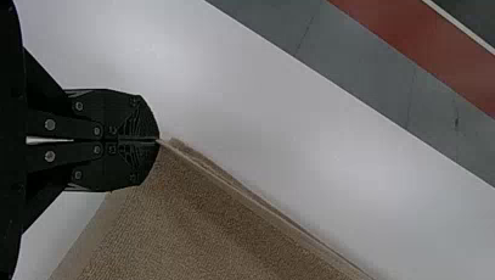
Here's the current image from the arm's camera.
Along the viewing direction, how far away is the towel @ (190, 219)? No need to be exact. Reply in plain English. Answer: The towel @ (190, 219) appears at a camera distance of 9 in.
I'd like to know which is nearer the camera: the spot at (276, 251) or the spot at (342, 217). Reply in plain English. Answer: Between the spot at (276, 251) and the spot at (342, 217), the one that comes first in depth is the spot at (276, 251).
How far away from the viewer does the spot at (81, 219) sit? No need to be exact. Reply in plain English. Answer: The camera sees the spot at (81, 219) at a depth of 8 in.
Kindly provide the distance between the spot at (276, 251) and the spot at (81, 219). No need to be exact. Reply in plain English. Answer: The spot at (276, 251) and the spot at (81, 219) are 7 in apart.
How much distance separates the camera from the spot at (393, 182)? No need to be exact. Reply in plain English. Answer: Along the camera's viewing axis, the spot at (393, 182) is 13 in out.
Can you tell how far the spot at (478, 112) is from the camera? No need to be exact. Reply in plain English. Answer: In camera coordinates, the spot at (478, 112) has a depth of 79 in.
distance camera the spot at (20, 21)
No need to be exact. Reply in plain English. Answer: Seen from the camera, the spot at (20, 21) lies at a depth of 10 in.
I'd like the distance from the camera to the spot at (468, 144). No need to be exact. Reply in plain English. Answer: The z-distance from the camera to the spot at (468, 144) is 72 in.
